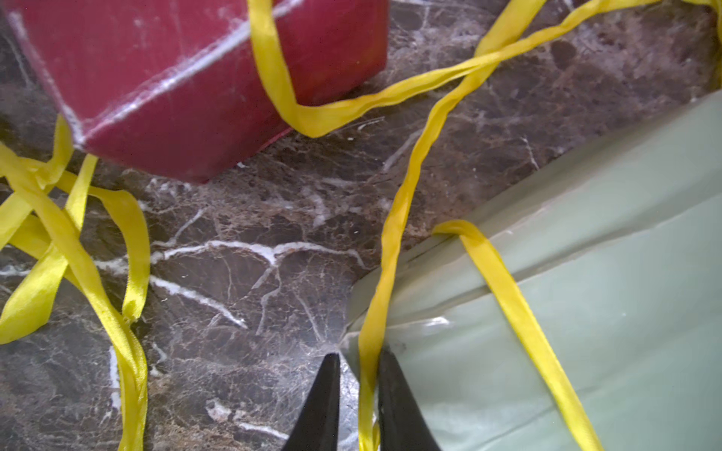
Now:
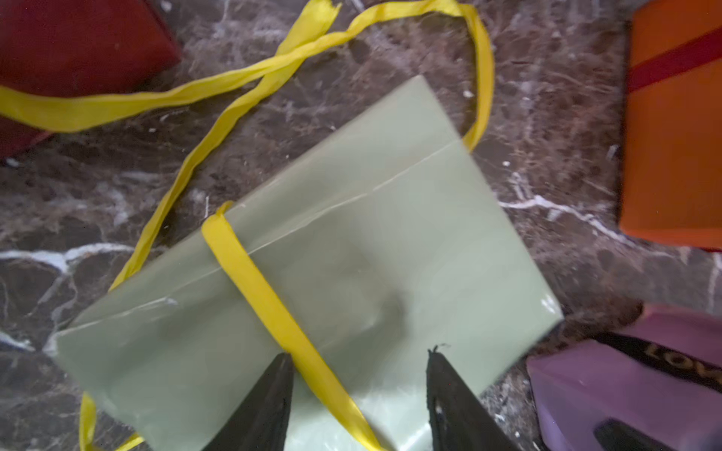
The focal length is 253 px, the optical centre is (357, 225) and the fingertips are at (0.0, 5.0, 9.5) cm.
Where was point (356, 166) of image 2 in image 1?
[638, 197]
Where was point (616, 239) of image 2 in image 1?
out of view
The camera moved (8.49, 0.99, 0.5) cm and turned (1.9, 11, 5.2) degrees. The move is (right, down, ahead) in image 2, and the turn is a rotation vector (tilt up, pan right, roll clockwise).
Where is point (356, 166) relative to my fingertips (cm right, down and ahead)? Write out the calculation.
Same point in image 1: (638, 197)
Lens distortion: small
With the camera's turn undone = (638, 197) rotated by (-1.9, -11, -5.2) degrees = (544, 190)
Parallax in x = 544 - 356 = 188 px
Pixels from centre = 544 - 357 = 187 px
Depth = (focal length * move right - pixels from centre * move ahead) / parallax = (253 * 8.49 - 187 * 0.5) / 188 = (2147.97 - 93.5) / 188 = 2054.47 / 188 = 10.9 cm
Right of the camera: about 0.0 cm
Down from the camera: about -2.4 cm
Offset = (right, down, depth) - fingertips = (0.0, -2.4, 10.9) - (0.0, 5.0, 9.5) = (0.0, -7.4, 1.4) cm
Would closing now pinch that exact spot? no
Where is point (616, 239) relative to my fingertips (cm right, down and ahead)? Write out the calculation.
Same point in image 1: out of view, so can't triangulate
Depth: about 20.9 cm
Right of the camera = (x - centre x) * depth / focal length = (616 - 357) * 20.9 / 253 = 21.4 cm
Down from the camera = (y - centre y) * depth / focal length = (239 - 225) * 20.9 / 253 = 1.2 cm
Offset = (right, down, depth) - fingertips = (21.4, 1.2, 20.9) - (0.0, 5.0, 9.5) = (21.4, -3.8, 11.4) cm
Would closing now pinch that exact spot? no
